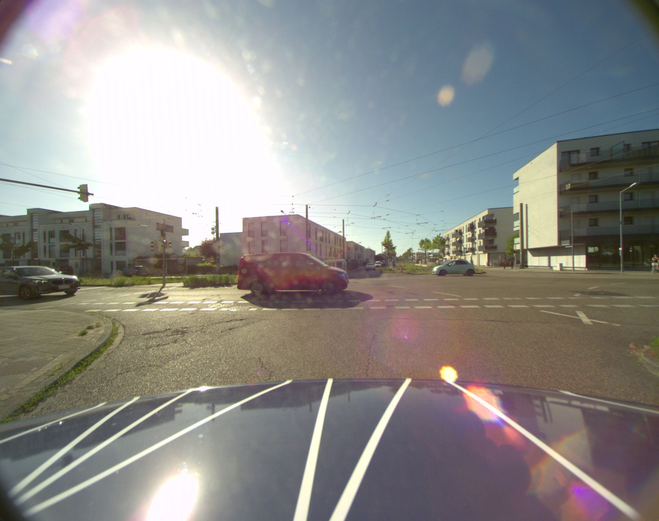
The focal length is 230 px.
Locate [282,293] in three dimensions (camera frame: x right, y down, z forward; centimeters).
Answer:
(-246, 154, 1176)

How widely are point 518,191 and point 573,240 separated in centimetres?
1482

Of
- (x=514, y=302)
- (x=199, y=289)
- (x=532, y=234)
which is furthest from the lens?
(x=532, y=234)

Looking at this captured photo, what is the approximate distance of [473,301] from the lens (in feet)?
27.3

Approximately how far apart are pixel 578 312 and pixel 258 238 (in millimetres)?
36420

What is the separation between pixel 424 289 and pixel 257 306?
8015 mm

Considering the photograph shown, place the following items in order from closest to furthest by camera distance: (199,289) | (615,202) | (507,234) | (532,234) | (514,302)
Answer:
(514,302), (199,289), (615,202), (532,234), (507,234)

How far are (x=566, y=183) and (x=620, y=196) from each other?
218 inches

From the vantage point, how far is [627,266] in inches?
1043

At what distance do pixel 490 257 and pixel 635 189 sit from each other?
27.3 metres

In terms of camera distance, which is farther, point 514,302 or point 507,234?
point 507,234

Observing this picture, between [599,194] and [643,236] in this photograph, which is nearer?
[643,236]

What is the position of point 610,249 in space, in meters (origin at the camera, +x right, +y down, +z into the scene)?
(64.47, -3.16, 53.35)

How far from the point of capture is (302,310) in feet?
25.6

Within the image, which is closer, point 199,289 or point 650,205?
point 199,289

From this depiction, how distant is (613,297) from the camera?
8.17 metres

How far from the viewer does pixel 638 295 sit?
8587 millimetres

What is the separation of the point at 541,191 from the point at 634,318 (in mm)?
37119

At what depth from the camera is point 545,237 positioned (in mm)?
32265

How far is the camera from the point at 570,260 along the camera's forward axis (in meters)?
30.3

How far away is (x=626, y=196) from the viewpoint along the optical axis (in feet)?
90.2

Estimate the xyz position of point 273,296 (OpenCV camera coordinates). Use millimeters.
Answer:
(-2663, 1552, 10704)

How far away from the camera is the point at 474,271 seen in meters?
20.6
